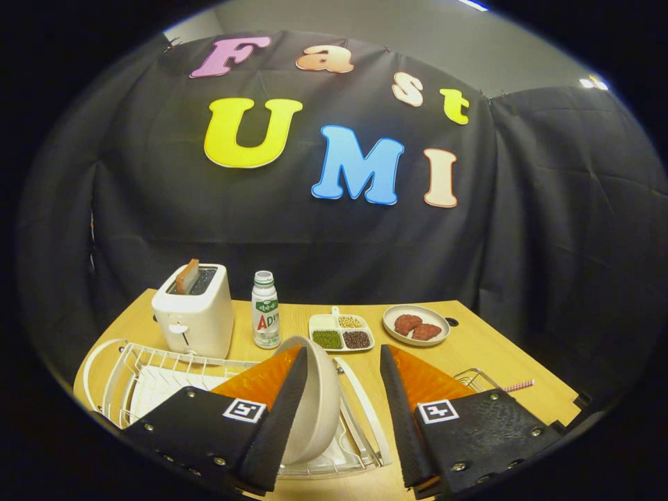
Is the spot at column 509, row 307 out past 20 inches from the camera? Yes.
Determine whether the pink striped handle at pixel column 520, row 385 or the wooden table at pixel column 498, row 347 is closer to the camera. The pink striped handle.
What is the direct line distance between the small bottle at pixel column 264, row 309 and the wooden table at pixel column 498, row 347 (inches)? About 23.0 inches.
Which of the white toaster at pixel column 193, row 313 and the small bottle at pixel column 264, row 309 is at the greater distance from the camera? The small bottle.
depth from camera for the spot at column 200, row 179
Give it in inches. About 23.8 inches.
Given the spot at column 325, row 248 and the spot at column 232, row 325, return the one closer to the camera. The spot at column 232, row 325.
